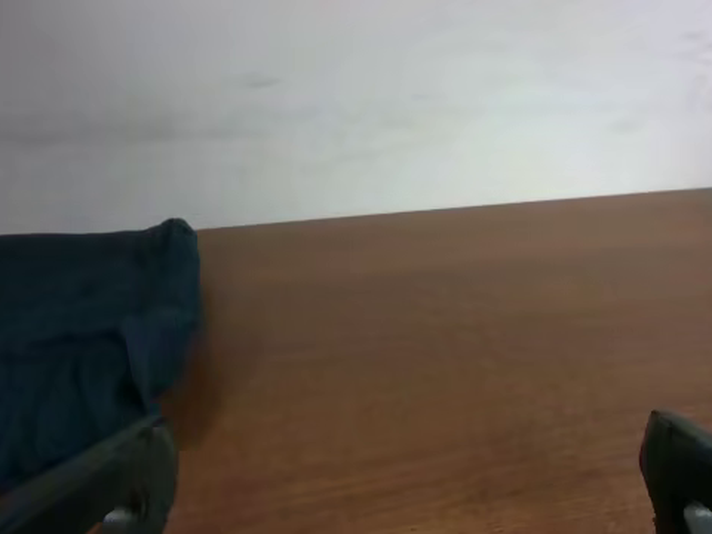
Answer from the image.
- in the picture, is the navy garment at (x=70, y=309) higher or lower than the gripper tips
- Higher.
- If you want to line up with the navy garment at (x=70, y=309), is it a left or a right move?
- Left.
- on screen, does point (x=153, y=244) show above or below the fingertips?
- Above.
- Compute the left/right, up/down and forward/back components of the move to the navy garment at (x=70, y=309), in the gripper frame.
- Left 238 millimetres; down 99 millimetres; forward 214 millimetres.
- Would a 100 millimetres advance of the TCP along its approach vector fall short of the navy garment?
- Yes.
